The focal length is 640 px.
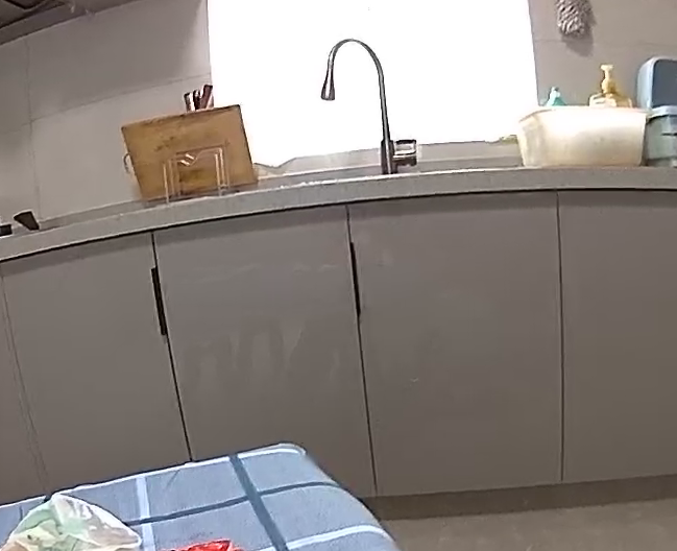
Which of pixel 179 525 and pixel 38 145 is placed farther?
pixel 38 145

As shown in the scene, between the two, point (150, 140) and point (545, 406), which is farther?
point (150, 140)

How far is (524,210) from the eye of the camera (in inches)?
49.76

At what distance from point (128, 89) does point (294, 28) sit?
0.537m

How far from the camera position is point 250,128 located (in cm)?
188.5

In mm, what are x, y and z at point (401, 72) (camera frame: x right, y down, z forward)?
(169, -600, 1820)

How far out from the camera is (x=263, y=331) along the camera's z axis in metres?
1.366

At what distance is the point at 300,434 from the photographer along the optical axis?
138.9 centimetres

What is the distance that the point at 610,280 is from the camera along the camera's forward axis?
1258 millimetres

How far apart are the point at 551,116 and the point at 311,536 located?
1.048 meters

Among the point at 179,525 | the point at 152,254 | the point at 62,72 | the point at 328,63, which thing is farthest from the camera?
the point at 62,72

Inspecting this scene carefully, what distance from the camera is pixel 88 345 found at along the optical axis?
1.420 metres

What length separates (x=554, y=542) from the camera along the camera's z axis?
123.0cm

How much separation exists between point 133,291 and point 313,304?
40.9cm

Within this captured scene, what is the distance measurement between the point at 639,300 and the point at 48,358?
1352mm

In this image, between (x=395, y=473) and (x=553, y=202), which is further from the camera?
(x=395, y=473)

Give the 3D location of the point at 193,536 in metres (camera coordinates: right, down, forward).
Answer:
(-0.128, 0.217, 0.508)

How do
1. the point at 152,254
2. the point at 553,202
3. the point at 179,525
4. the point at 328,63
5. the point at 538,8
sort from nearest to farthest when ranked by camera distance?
the point at 179,525
the point at 553,202
the point at 152,254
the point at 328,63
the point at 538,8

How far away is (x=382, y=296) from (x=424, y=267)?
10.4 centimetres

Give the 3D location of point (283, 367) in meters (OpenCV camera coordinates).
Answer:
(-0.119, 0.196, 1.372)

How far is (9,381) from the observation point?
1.463 meters

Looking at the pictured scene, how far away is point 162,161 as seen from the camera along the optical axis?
5.865 feet

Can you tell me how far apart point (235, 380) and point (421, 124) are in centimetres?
92.1
